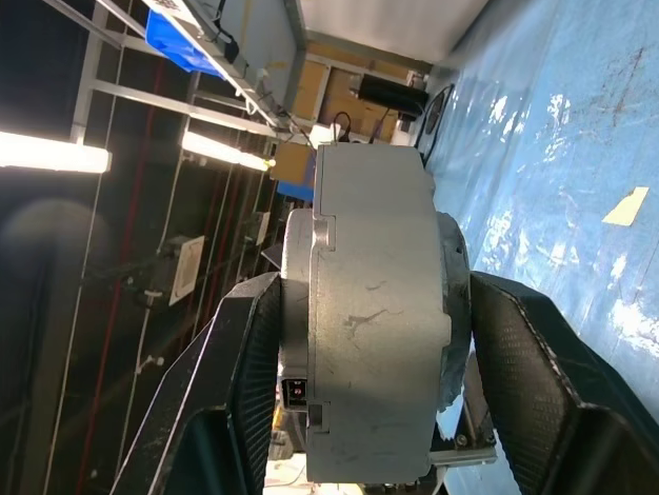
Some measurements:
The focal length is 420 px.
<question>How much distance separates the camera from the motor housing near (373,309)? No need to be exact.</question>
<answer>8 centimeters</answer>
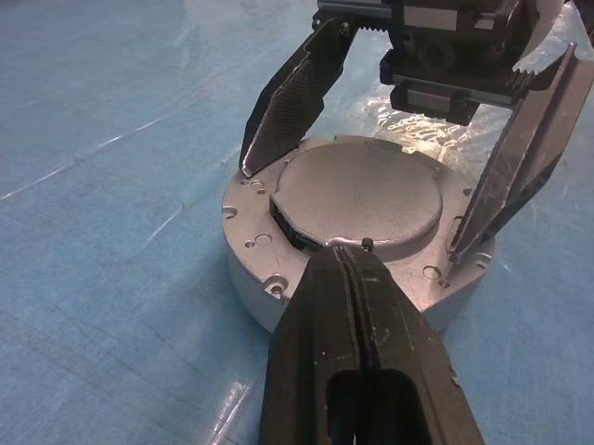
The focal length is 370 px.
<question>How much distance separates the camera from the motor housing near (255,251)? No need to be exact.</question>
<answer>11 centimeters</answer>
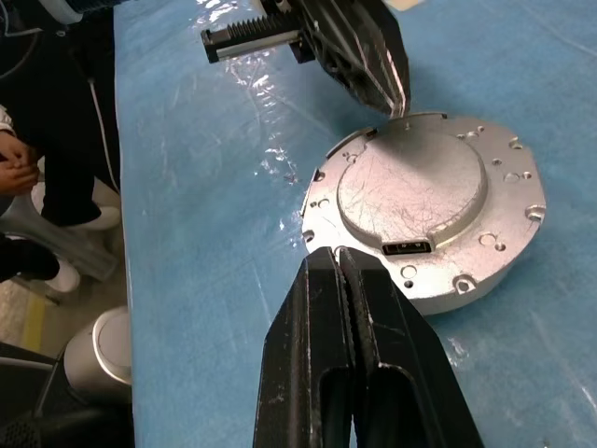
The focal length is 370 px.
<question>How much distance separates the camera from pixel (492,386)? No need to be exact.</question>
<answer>14 centimeters</answer>
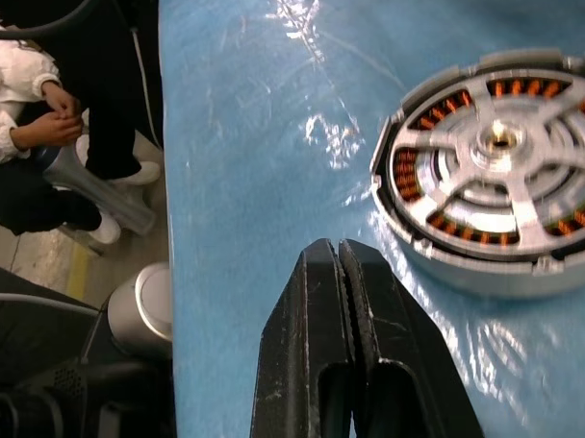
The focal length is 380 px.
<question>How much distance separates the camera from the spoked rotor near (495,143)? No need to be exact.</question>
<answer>14 centimeters</answer>
